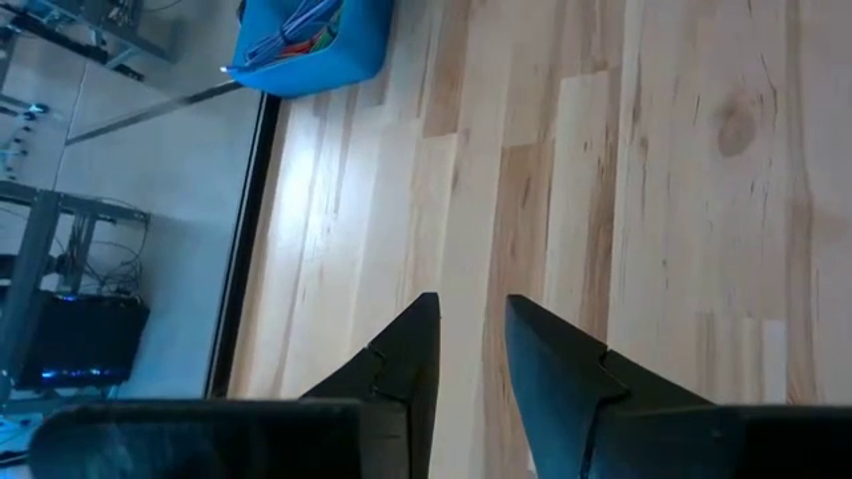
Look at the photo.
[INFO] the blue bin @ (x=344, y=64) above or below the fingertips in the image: above
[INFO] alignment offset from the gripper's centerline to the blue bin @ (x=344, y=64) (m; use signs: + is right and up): [-0.096, 0.077]
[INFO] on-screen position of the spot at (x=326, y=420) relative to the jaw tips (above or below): below
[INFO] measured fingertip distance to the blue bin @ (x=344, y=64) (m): 0.386
